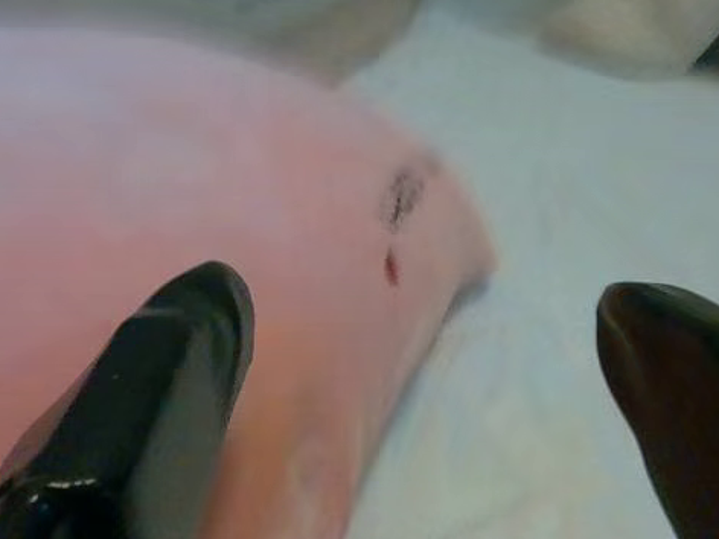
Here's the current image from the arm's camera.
(1) Estimate depth: the spot at (526, 471). (Unit: centimeters)
Solution: 26.2
(2) More than 5 centimeters between the camera and the spot at (76, 419)?
Solution: Yes.
(3) I want to know how far the spot at (398, 465) is from the camera. (Unit: centimeters)
Solution: 25.8
(4) How much more remote from the camera is the spot at (631, 79) than the spot at (130, 360)? (Unit: centimeters)
Solution: 80.8
(5) the spot at (533, 242) further from lens than the spot at (588, 87)
Solution: No.
